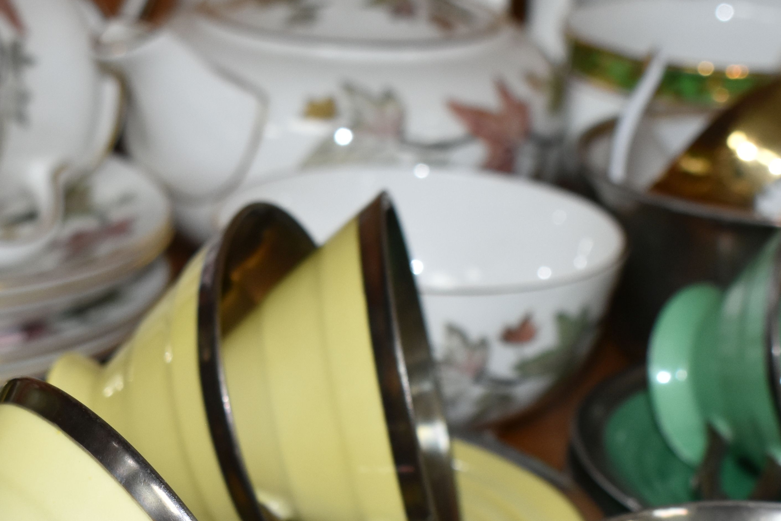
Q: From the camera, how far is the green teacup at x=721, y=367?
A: 52.2 centimeters
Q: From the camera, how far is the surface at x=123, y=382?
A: 45.9 centimeters
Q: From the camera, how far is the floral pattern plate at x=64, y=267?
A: 55.6 centimeters
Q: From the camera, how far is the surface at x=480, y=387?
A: 52.6 centimeters
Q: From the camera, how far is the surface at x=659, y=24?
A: 70.1 centimeters
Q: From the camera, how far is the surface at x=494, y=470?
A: 51.4 centimeters
